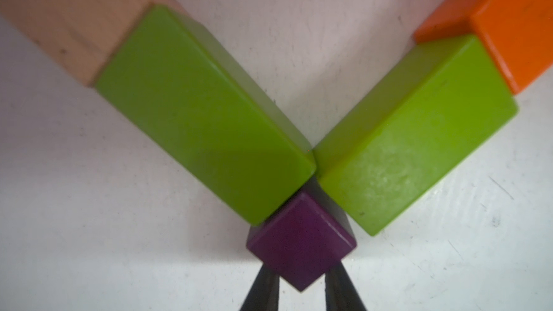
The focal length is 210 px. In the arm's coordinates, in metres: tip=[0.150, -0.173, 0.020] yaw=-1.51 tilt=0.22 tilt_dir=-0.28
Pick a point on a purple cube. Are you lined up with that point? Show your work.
Purple cube: at (301, 240)
Going straight down, the gripper lands at: (299, 261)
Error right in the image ≈ -0.001 m
Error up in the image ≈ 0.021 m
Image right, in the arm's axes = (cos(yaw), sin(yaw)) = (cos(-1.51), sin(-1.51)) = (0.061, -0.998)
Image up, in the arm's axes = (-sin(yaw), cos(yaw)) = (0.998, 0.061)
Move = error right × image right + error up × image up = -0.001 × (0.061, -0.998) + 0.021 × (0.998, 0.061) = (0.021, 0.002) m
New position = tip + move = (0.150, -0.173) + (0.021, 0.002) = (0.171, -0.171) m
Distance to move = √(0.021² + 0.002²) = 0.021 m
Lined up (within 0.02 m)? 0.021 ≥ 0.02, so no
